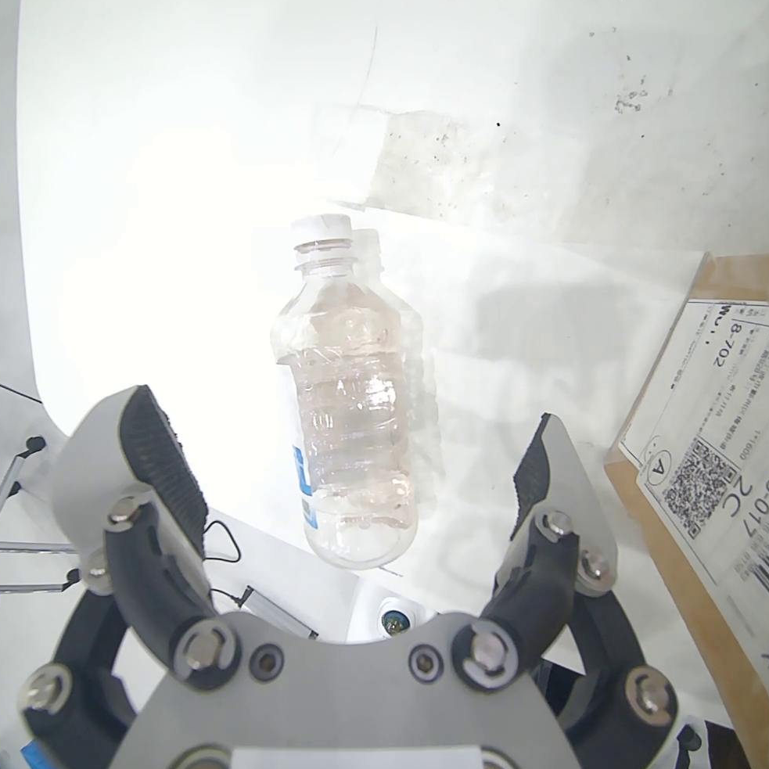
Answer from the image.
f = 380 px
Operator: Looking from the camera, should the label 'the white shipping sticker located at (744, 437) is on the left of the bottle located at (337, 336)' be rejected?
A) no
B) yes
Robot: B) yes
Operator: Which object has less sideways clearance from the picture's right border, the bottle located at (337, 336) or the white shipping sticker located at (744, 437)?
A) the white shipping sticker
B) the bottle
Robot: A) the white shipping sticker
